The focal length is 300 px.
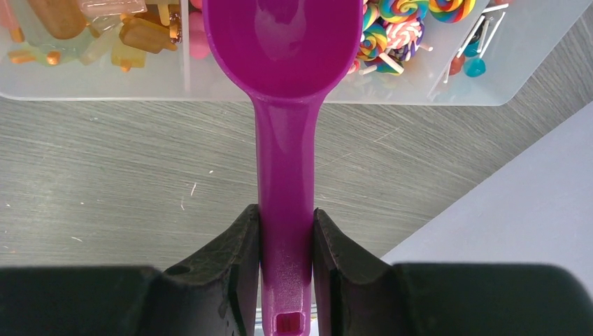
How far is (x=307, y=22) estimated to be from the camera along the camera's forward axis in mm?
95

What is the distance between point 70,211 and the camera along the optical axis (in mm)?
242

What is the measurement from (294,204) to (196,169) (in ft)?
0.518

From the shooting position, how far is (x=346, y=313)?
0.057m

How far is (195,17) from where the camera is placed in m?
0.146

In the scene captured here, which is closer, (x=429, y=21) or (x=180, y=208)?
(x=429, y=21)

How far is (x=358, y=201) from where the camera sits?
37.1 centimetres

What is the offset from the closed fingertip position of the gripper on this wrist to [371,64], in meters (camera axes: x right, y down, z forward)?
(0.055, -0.088, 0.048)

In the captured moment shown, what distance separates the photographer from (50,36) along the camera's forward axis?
126 millimetres

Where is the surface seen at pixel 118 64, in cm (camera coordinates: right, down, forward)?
(-8.0, -4.9, 13.8)

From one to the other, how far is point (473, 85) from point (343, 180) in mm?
150

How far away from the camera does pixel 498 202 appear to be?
43.0 centimetres

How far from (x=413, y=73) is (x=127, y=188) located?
0.758ft

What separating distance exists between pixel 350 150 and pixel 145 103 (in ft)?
0.600

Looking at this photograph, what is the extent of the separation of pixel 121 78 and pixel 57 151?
0.353ft

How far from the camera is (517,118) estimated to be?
342mm

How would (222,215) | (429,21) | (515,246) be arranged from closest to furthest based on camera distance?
1. (429,21)
2. (222,215)
3. (515,246)

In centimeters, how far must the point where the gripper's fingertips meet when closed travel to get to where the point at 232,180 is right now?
13.5

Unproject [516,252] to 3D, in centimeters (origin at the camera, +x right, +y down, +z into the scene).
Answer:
(30.3, 10.9, 40.5)

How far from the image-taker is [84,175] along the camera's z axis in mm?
221

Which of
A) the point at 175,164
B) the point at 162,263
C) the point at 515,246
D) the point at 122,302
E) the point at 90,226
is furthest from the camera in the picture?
the point at 515,246

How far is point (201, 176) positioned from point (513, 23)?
10.20 inches

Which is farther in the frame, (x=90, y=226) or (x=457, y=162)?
(x=457, y=162)

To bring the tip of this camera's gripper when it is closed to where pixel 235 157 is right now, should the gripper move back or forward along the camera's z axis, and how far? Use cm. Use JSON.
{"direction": "forward", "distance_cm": 10.4}

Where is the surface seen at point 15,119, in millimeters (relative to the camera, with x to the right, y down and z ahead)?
(-164, -31, 177)

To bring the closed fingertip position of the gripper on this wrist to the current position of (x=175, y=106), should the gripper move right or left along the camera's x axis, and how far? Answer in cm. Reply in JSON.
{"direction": "left", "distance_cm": 7.5}

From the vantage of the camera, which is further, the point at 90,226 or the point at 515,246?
the point at 515,246
